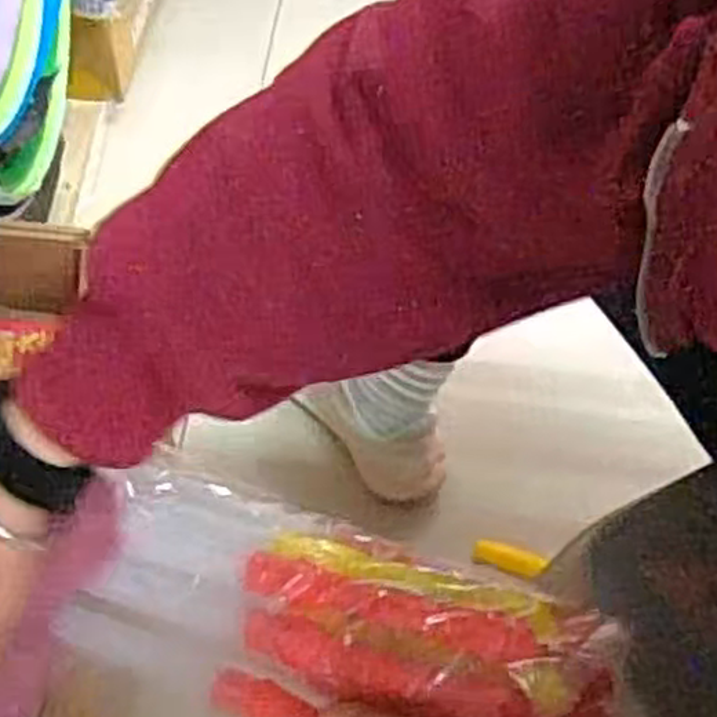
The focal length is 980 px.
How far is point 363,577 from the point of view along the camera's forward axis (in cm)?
46.0

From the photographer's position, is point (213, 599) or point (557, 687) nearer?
point (557, 687)

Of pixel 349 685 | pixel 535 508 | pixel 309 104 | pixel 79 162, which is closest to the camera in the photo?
pixel 309 104

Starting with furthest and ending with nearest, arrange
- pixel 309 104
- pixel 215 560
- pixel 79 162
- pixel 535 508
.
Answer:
pixel 79 162 → pixel 535 508 → pixel 215 560 → pixel 309 104

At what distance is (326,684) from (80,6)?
84.6 centimetres

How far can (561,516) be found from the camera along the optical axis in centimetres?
95.5

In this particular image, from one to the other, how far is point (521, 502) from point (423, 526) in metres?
0.102

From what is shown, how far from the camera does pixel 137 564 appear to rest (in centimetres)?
48.3

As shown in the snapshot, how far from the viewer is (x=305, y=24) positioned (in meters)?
1.318

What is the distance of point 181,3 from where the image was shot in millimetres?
1306

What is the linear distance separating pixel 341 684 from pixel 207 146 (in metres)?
0.242

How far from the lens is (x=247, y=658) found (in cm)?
46.2

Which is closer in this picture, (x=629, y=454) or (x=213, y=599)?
(x=213, y=599)

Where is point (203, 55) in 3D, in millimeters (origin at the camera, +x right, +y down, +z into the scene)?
(-194, -378, 1222)

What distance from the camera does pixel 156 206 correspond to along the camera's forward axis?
0.396 metres

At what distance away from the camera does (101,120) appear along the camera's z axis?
116.2 centimetres

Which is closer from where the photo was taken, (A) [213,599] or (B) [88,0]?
(A) [213,599]

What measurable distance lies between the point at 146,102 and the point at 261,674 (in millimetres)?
880

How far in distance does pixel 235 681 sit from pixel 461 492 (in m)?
0.526

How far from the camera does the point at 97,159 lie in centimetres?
116.9

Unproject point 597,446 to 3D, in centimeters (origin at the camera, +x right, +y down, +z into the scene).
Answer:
(24.1, 8.9, 99.7)

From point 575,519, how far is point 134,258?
66.0cm

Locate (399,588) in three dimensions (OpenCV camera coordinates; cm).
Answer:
(1.9, 10.7, 45.2)
